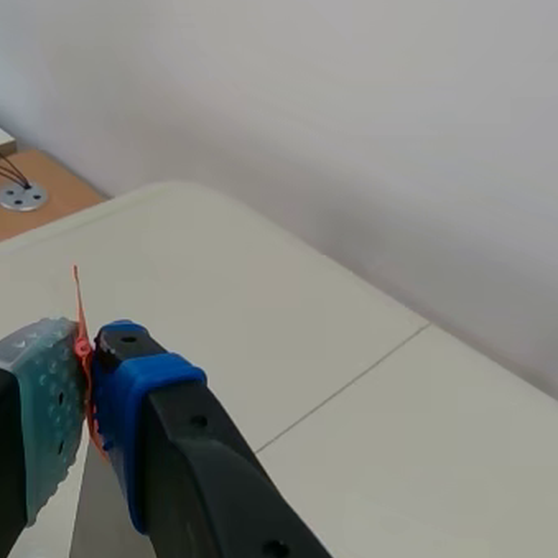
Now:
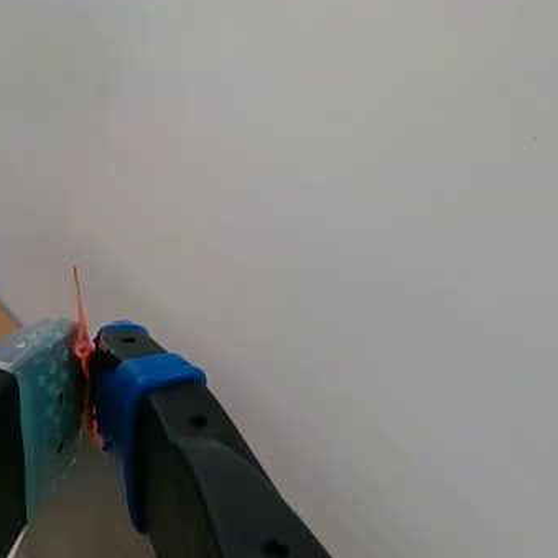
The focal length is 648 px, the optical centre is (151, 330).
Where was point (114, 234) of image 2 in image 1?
[181, 60]
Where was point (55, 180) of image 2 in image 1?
[105, 24]
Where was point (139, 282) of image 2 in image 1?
[221, 106]
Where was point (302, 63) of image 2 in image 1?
out of view
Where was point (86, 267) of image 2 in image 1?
[162, 110]
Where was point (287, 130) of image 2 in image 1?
out of view
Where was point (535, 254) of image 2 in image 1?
out of view
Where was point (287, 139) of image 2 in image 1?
out of view
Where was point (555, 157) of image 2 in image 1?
out of view
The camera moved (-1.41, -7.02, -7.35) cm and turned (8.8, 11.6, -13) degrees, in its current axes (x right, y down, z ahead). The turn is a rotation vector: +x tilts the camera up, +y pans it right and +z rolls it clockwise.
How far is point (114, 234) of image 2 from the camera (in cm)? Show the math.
Same point in image 1: (181, 60)
Lens distortion: small
With the camera's turn undone = (181, 60) rotated by (-8.8, -11.6, 13) degrees = (98, 168)
Shift in y = 168 − 234 = -66 px
Pixels from centre = 168 − 330 = -162 px
Depth = (focal length × move down − pixels from centre × move ahead) / shift = (648 × (-7.02) − (-162) × (-7.35)) / (-66) = (-4548.96 − 1190.7) / (-66) = -5739.66 / (-66) = 87.0 cm
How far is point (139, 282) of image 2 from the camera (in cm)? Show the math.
Same point in image 1: (221, 106)
Lens distortion: small
With the camera's turn undone = (221, 106) rotated by (-8.8, -11.6, 13) degrees = (126, 219)
Shift in y = 219 − 282 = -63 px
Pixels from centre = 219 − 330 = -111 px
Depth = (focal length × move down − pixels from centre × move ahead) / shift = (648 × (-7.02) − (-111) × (-7.35)) / (-63) = (-4548.96 − 815.85) / (-63) = -5364.81 / (-63) = 85.2 cm
